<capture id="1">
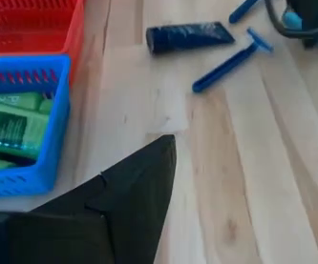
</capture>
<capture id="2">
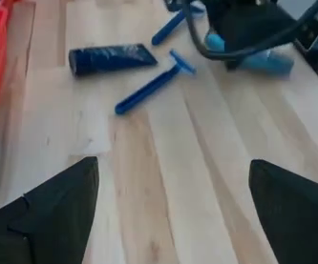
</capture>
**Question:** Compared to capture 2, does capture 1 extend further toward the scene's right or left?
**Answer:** left

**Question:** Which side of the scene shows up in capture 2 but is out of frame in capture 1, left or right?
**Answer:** right

